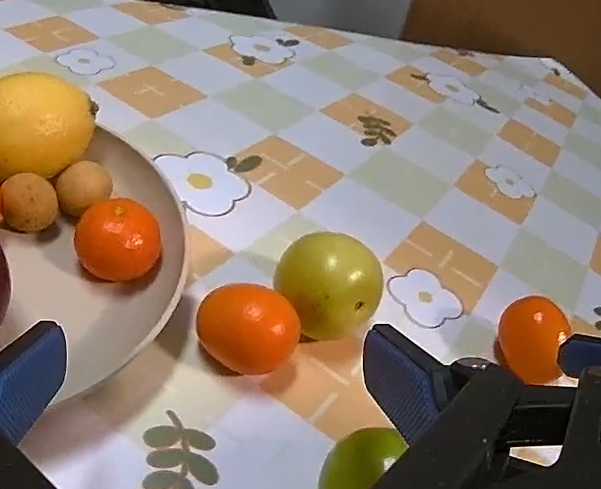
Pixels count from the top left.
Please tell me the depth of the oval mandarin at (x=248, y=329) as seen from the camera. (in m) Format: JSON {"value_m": 0.224}
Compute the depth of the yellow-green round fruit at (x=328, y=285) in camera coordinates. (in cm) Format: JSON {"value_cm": 24.3}
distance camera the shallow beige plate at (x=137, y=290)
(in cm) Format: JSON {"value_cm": 24.7}
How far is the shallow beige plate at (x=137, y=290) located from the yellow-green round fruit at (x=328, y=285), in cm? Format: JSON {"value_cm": 8.0}
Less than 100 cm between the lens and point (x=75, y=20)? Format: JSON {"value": true}
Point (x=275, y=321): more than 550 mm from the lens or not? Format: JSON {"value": false}
